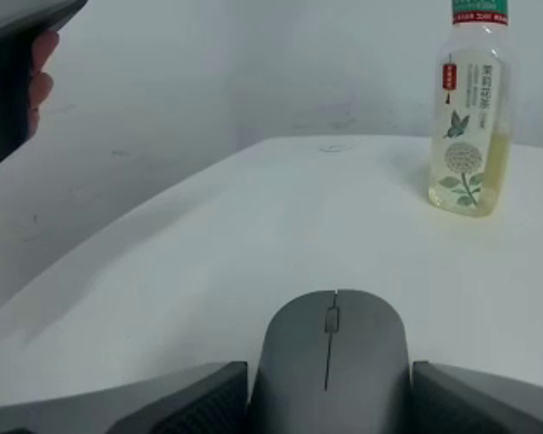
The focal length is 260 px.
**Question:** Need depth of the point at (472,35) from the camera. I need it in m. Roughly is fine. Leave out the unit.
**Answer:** 0.13

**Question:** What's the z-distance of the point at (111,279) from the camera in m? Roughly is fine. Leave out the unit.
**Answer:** 0.23

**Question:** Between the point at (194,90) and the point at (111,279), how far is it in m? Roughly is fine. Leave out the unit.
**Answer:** 0.65

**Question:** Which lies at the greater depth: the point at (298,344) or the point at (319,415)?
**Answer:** point at (298,344)

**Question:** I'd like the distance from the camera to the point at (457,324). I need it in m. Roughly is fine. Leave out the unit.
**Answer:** 0.11

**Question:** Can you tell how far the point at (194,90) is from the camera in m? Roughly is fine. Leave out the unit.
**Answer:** 0.72

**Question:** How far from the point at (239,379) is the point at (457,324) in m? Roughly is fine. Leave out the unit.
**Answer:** 0.11

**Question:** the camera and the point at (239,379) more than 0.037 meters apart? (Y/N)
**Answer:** Y

